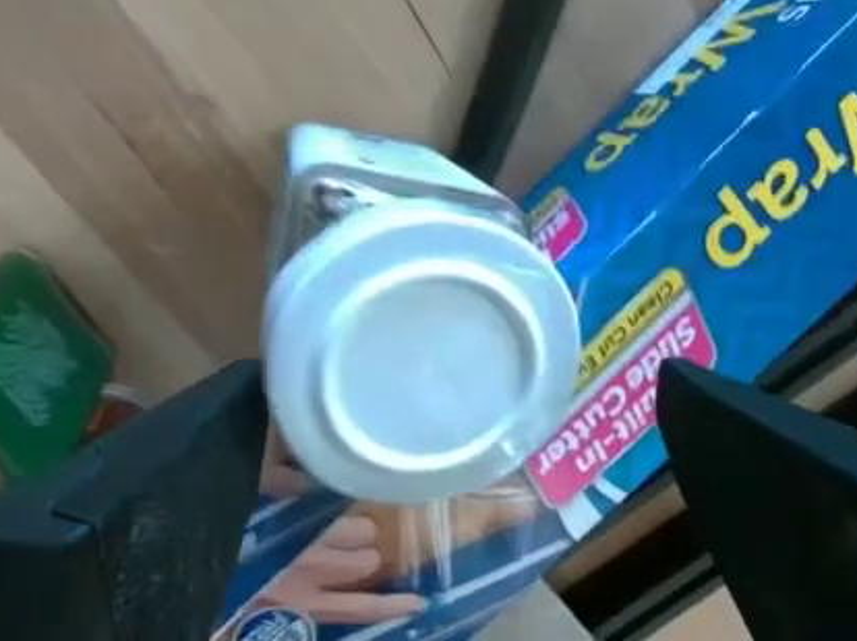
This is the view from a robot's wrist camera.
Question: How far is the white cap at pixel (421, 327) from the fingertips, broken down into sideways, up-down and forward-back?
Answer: To land the fingertips on the white cap at pixel (421, 327), translate the gripper 8 mm to the left, 16 mm up and 12 mm back.

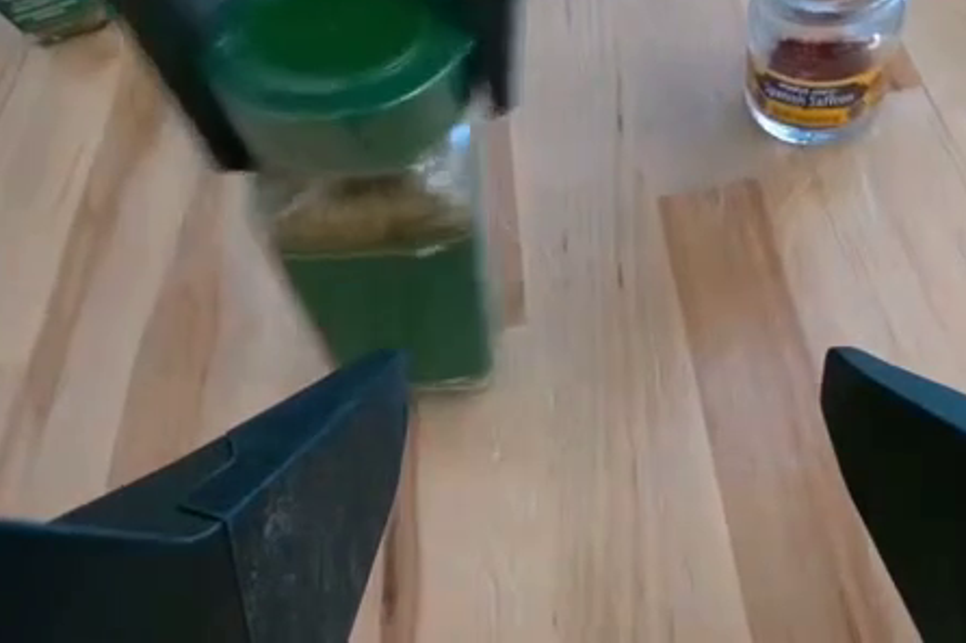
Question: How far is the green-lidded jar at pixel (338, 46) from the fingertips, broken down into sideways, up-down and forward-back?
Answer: To land the fingertips on the green-lidded jar at pixel (338, 46), translate the gripper 45 mm to the left, 48 mm up and 21 mm forward.

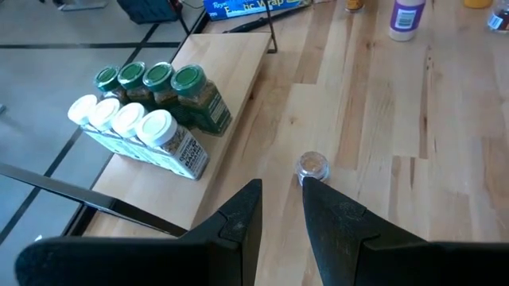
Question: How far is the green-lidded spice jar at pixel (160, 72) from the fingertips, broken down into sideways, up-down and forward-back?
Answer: To land the fingertips on the green-lidded spice jar at pixel (160, 72), translate the gripper 139 mm to the left, 29 mm up and 258 mm forward.

